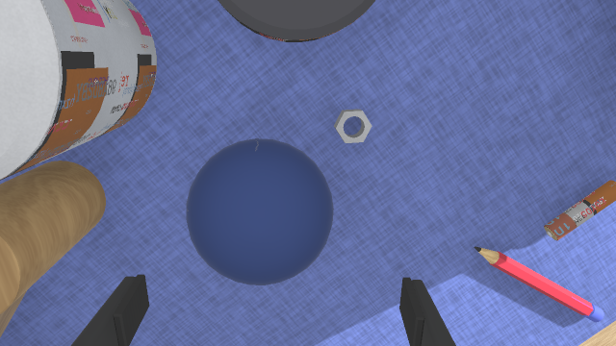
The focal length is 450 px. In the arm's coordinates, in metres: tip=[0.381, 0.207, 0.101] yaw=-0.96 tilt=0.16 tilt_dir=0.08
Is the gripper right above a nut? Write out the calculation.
Nut: pixel (360, 134)
Where the gripper would land: (273, 246)
Offset right in the picture ~ 0.044 m
Offset up in the picture ~ 0.035 m
Picture right, in the arm's axes = (cos(yaw), sin(yaw)) = (cos(-0.96), sin(-0.96)) = (0.574, -0.819)
Picture up, in the arm's axes = (-sin(yaw), cos(yaw)) = (0.819, 0.574)
Move = offset right * picture right + offset up * picture up = 0.044 * (0.574, -0.819) + 0.035 * (0.819, 0.574) = (0.054, -0.016) m
New position = tip + move = (0.381, 0.207) + (0.054, -0.016) = (0.435, 0.191) m
Length of the move = sqrt(0.054**2 + (-0.016)**2) = 0.056 m
Lined up (within 0.02 m)? 0.056 >= 0.02, so no
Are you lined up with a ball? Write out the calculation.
Ball: pixel (259, 211)
Where the gripper would land: (273, 246)
Offset right in the picture ~ -0.006 m
Offset up in the picture ~ 0.014 m
Picture right, in the arm's axes = (cos(yaw), sin(yaw)) = (cos(-0.96), sin(-0.96)) = (0.574, -0.819)
Picture up, in the arm's axes = (-sin(yaw), cos(yaw)) = (0.819, 0.574)
Move = offset right * picture right + offset up * picture up = -0.006 * (0.574, -0.819) + 0.014 * (0.819, 0.574) = (0.008, 0.013) m
New position = tip + move = (0.381, 0.207) + (0.008, 0.013) = (0.389, 0.220) m
Length of the move = sqrt(0.008**2 + 0.013**2) = 0.015 m
Lined up (within 0.02 m)? 0.015 < 0.02, so yes
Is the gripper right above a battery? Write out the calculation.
Battery: pixel (581, 210)
Where the gripper would land: (273, 246)
Offset right in the picture ~ 0.169 m
Offset up in the picture ~ -0.007 m, after correcting for the viewing angle (in raw pixels, the point is above the landing spot)
Picture right, in the arm's axes = (cos(yaw), sin(yaw)) = (cos(-0.96), sin(-0.96)) = (0.574, -0.819)
Picture up, in the arm's axes = (-sin(yaw), cos(yaw)) = (0.819, 0.574)
Move = offset right * picture right + offset up * picture up = 0.169 * (0.574, -0.819) + (-0.007) * (0.819, 0.574) = (0.091, -0.142) m
New position = tip + move = (0.381, 0.207) + (0.091, -0.142) = (0.472, 0.065) m
Length of the move = sqrt(0.091**2 + (-0.142)**2) = 0.169 m
Lined up (within 0.02 m)? 0.169 >= 0.02, so no
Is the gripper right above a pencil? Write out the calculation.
Pencil: pixel (542, 284)
Where the gripper would land: (273, 246)
Offset right in the picture ~ 0.153 m
Offset up in the picture ~ -0.052 m
Picture right, in the arm's axes = (cos(yaw), sin(yaw)) = (cos(-0.96), sin(-0.96)) = (0.574, -0.819)
Picture up, in the arm's axes = (-sin(yaw), cos(yaw)) = (0.819, 0.574)
Move = offset right * picture right + offset up * picture up = 0.153 * (0.574, -0.819) + (-0.052) * (0.819, 0.574) = (0.045, -0.155) m
New position = tip + move = (0.381, 0.207) + (0.045, -0.155) = (0.426, 0.052) m
Length of the move = sqrt(0.045**2 + (-0.155)**2) = 0.161 m
Lined up (within 0.02 m)? 0.161 >= 0.02, so no
